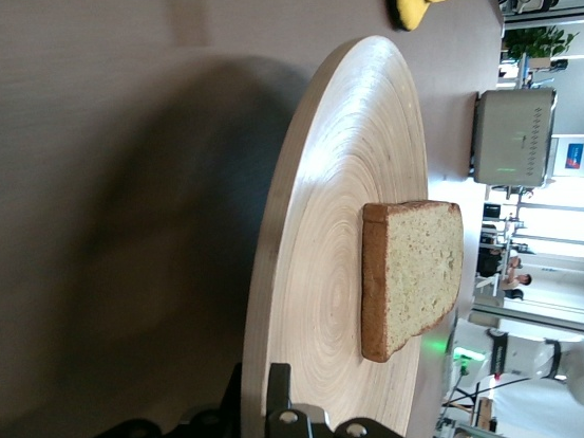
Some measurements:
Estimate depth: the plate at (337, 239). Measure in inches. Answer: 9.5 in.
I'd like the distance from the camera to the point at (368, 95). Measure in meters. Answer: 0.222 m.
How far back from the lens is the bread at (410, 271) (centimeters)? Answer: 29.3 cm.
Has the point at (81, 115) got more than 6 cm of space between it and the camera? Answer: Yes.
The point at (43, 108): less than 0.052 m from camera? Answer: No.
